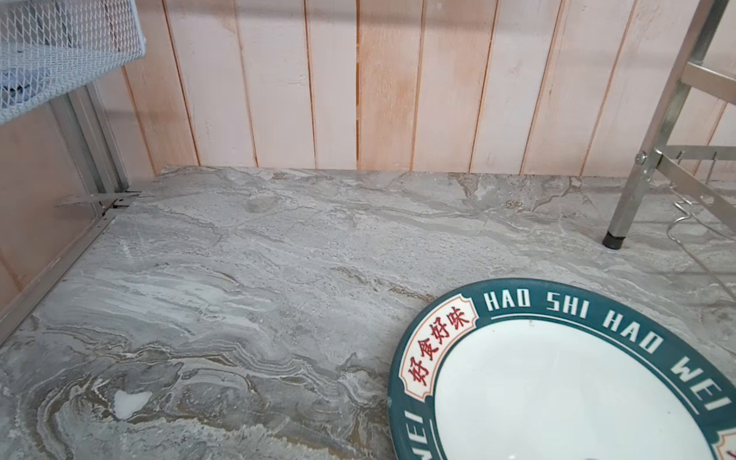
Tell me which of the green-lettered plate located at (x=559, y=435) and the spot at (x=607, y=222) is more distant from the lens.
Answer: the spot at (x=607, y=222)
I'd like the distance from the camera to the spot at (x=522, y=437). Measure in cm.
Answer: around 20.7 centimetres
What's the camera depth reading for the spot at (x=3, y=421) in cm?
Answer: around 21.9 centimetres
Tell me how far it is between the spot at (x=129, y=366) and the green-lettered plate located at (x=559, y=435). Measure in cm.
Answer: around 26.0 centimetres
